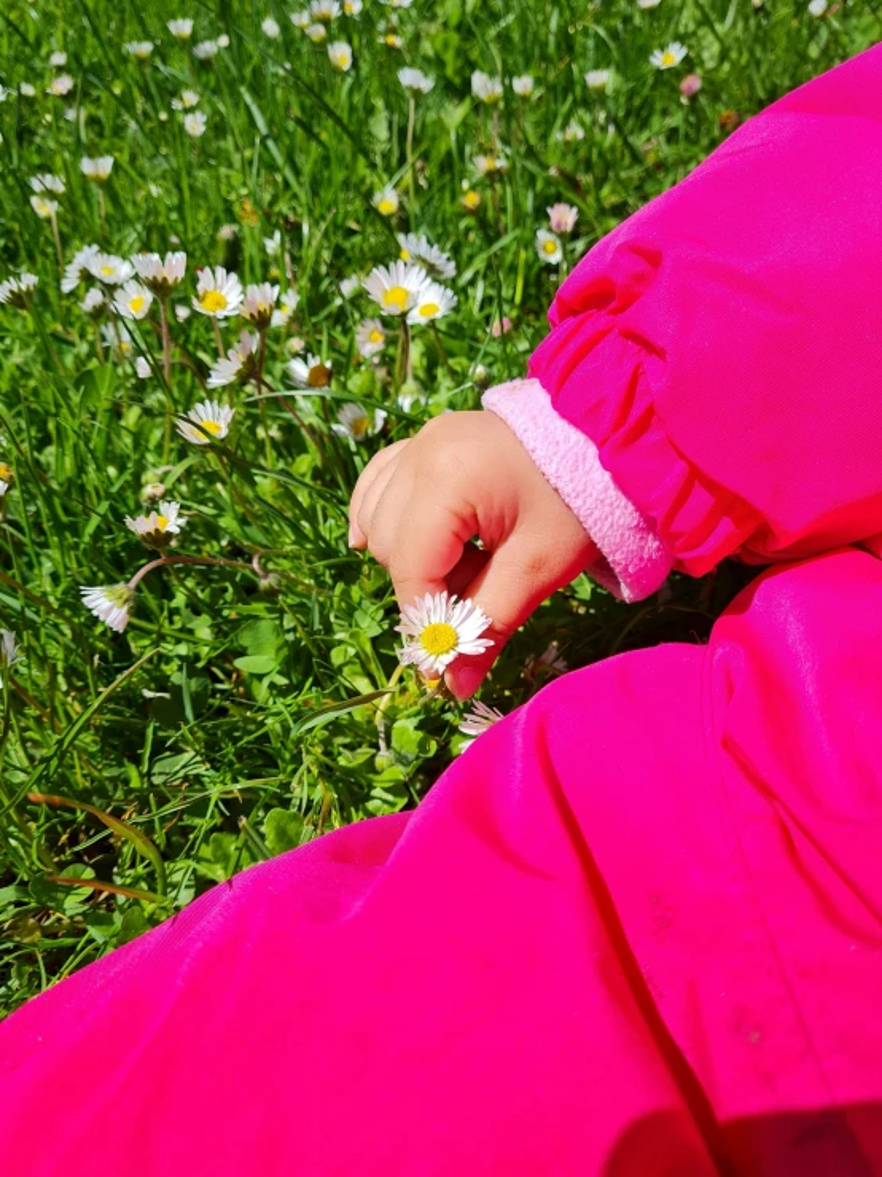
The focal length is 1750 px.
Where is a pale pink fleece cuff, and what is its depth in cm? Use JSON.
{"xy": [585, 489], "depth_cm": 39.6}
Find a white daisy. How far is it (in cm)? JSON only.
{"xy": [441, 633], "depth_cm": 40.4}
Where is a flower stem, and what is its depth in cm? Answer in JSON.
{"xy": [185, 561], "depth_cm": 45.1}
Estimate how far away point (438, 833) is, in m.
0.362
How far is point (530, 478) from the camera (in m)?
0.399
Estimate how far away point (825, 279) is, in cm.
36.8
